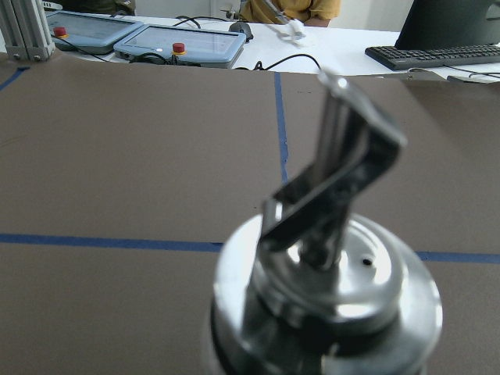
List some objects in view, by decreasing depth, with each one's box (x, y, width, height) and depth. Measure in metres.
black computer mouse: [229, 21, 25, 22]; 1.081 m
black computer keyboard: [365, 45, 135, 25]; 0.962 m

